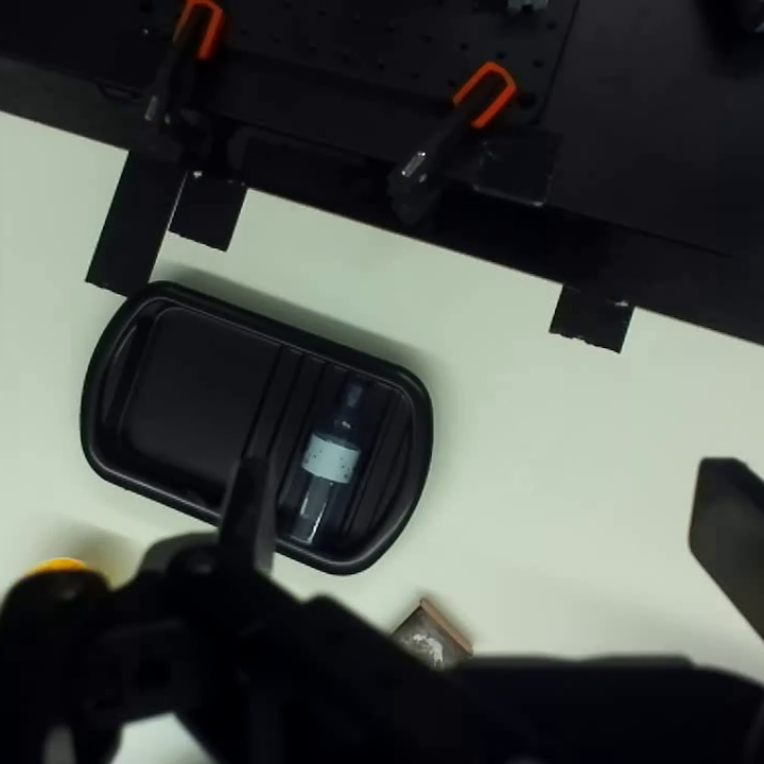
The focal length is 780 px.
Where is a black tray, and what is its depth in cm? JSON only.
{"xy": [176, 398], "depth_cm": 59.6}
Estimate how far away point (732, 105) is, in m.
0.514
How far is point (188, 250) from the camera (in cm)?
59.3
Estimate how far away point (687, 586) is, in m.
0.531
